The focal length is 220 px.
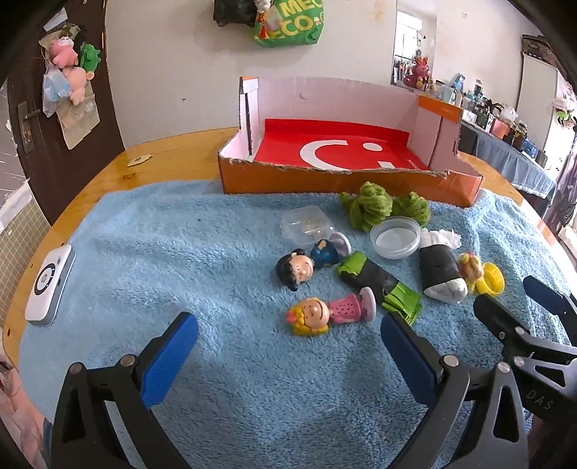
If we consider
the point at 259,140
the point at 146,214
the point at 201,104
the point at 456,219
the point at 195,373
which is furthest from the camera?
the point at 201,104

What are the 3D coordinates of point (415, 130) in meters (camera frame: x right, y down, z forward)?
(0.221, -0.210, 0.298)

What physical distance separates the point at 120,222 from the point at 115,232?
0.052 ft

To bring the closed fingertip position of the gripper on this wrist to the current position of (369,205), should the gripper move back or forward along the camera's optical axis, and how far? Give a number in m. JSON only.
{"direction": "forward", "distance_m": 0.022}

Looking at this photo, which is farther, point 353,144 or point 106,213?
point 353,144

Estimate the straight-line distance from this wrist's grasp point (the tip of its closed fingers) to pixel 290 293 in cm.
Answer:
1.0

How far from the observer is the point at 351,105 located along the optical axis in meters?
0.30

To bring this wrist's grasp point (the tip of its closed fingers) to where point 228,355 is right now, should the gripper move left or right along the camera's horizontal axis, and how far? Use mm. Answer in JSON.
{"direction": "left", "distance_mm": 33}

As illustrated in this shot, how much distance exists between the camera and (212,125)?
1.12 metres

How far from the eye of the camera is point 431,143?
10.11 inches

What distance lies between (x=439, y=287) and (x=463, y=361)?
2.16 inches

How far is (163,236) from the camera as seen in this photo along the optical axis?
0.563 ft

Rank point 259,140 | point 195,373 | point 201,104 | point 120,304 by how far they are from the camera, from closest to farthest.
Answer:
point 195,373 → point 120,304 → point 259,140 → point 201,104

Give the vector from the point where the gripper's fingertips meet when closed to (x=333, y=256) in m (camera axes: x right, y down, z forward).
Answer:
(0.029, -0.031, 0.013)

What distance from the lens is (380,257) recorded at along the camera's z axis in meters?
0.16

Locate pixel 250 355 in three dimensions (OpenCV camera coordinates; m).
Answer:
(-0.021, 0.056, 0.109)

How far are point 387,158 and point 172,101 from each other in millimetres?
1314

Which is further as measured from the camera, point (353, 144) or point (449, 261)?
point (353, 144)

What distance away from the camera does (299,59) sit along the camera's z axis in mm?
858

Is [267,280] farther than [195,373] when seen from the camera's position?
Yes

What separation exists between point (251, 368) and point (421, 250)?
0.14m

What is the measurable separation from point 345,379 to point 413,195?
15.1cm

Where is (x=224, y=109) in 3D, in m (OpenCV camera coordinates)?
(-0.376, -0.814, 1.057)

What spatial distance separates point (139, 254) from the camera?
0.16 m

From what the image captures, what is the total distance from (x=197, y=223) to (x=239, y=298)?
0.292ft

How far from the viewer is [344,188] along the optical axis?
0.585 ft

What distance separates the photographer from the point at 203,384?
9.4 centimetres
